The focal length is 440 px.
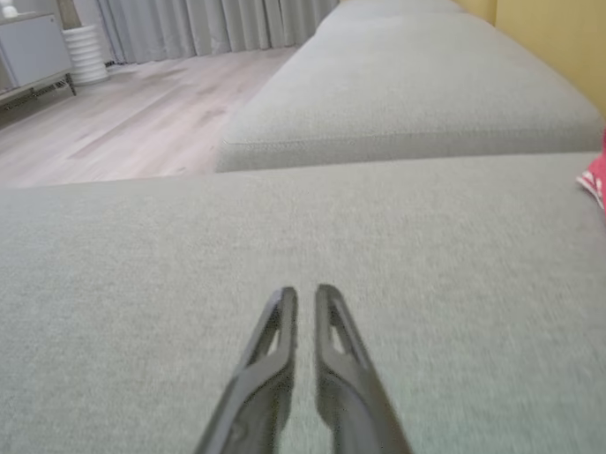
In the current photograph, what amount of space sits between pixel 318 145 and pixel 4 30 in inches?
99.82

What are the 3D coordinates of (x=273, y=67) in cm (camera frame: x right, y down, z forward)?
(-18.5, -100.8, 285.1)

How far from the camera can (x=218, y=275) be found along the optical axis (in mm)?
252

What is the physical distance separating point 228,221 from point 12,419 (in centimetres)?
17.3

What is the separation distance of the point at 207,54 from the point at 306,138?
342.3 cm

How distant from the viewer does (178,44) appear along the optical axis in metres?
3.66

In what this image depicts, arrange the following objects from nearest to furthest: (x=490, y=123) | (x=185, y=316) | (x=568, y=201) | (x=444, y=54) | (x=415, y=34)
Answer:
(x=185, y=316) < (x=568, y=201) < (x=490, y=123) < (x=444, y=54) < (x=415, y=34)

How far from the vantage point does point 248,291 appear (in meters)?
0.23

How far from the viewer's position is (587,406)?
15.8 cm

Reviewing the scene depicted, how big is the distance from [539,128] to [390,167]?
279mm

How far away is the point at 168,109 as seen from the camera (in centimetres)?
223.6

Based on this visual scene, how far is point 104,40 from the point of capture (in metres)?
3.74

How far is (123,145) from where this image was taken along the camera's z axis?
1821mm

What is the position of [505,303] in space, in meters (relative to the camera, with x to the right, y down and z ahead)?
(0.098, 0.037, 0.208)

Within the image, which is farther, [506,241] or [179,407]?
[506,241]

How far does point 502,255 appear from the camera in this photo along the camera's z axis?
241 millimetres

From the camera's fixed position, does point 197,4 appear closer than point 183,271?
No

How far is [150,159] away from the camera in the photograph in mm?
1625

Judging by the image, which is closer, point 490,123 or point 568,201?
point 568,201

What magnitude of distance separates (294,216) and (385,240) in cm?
7.2

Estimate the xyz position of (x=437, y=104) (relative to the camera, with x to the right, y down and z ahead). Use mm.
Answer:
(181, -165, 603)

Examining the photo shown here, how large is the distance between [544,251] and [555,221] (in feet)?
0.12

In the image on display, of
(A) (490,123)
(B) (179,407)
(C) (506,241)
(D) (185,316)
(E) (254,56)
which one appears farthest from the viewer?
(E) (254,56)
